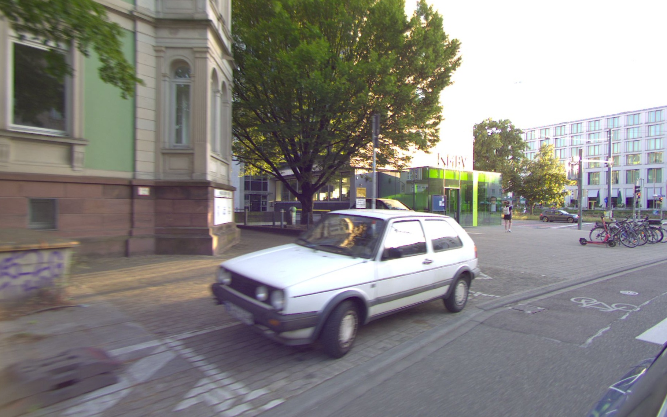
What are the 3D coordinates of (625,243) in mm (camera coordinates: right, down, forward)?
(11777, 1348, 14845)

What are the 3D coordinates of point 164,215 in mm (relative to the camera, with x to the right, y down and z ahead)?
(-4246, 166, 9070)

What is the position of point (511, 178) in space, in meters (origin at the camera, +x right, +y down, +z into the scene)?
(27.86, -4.47, 57.36)

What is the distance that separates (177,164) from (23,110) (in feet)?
26.1

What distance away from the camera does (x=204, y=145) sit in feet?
30.1

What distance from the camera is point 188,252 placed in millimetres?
8939

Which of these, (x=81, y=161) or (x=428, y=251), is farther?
(x=81, y=161)

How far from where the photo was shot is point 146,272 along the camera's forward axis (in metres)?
6.78

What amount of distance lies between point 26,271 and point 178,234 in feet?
15.0

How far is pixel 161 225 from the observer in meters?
9.05

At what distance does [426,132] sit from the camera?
16.4 meters

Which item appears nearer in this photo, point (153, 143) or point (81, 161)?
point (81, 161)

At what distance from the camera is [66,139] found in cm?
764

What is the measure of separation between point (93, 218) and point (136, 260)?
1.47m

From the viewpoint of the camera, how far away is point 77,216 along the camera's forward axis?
7.91 meters

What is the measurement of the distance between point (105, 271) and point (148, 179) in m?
2.84

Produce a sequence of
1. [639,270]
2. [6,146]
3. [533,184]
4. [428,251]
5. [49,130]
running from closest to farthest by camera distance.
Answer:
1. [428,251]
2. [6,146]
3. [49,130]
4. [639,270]
5. [533,184]

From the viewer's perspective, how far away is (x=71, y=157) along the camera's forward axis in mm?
7856

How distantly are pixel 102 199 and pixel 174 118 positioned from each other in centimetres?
395

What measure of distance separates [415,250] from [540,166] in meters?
59.6

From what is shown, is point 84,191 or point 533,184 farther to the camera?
point 533,184

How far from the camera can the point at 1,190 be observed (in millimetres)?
6973

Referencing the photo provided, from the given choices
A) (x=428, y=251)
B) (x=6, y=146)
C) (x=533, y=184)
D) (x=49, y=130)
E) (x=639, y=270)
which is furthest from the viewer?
(x=533, y=184)
